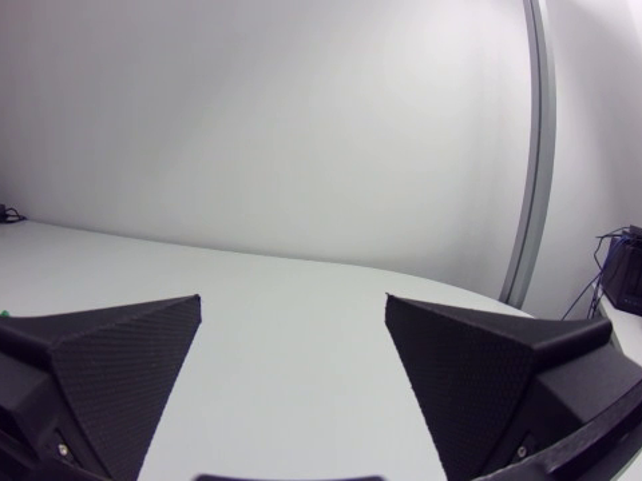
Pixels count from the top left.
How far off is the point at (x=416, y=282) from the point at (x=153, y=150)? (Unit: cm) Approx. 76.4 cm.
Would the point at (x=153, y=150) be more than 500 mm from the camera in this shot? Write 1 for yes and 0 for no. 1
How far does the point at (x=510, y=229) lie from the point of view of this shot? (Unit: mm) Approx. 833 mm.
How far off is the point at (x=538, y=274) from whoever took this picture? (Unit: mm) Approx. 862 mm.
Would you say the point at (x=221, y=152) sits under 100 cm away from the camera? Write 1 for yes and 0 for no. 1
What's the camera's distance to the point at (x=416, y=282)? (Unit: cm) Approx. 71.9 cm.
